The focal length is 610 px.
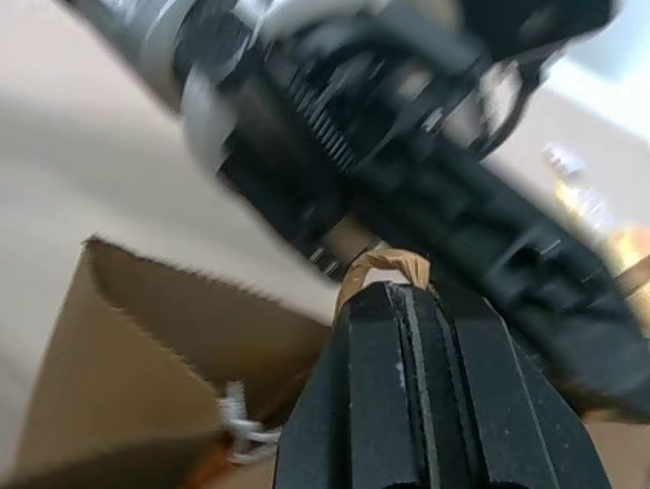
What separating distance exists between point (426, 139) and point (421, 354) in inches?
2.64

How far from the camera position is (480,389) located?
6.6 cm

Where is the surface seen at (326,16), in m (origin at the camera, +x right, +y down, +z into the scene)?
(0.000, -0.054, 0.142)

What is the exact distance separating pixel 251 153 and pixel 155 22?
5.0cm

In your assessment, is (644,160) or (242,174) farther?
(644,160)

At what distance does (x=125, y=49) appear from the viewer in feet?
0.605

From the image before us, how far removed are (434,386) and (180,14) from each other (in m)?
0.140

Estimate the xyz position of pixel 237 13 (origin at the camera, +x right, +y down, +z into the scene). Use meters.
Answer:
(-0.023, -0.060, 0.157)

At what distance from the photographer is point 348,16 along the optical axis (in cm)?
13.9

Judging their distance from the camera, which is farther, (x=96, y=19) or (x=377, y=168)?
(x=96, y=19)

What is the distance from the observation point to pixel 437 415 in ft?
0.213

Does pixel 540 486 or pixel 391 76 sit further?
pixel 391 76

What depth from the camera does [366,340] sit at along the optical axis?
0.073 metres

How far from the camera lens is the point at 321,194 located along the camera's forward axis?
5.77 inches

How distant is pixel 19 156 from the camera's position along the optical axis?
28.5 cm

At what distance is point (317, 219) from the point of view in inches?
5.89
